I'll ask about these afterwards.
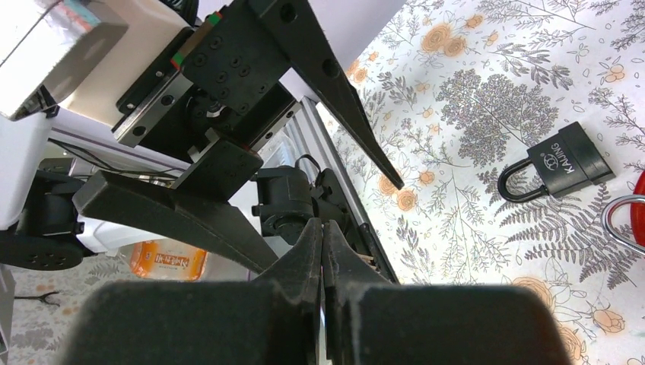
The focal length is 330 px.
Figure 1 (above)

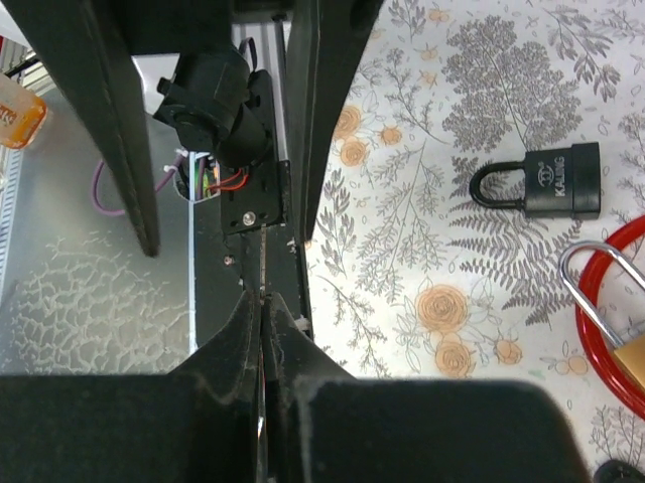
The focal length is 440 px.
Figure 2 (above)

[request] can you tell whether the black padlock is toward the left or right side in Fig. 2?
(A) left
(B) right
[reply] B
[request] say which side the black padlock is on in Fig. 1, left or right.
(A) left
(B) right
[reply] B
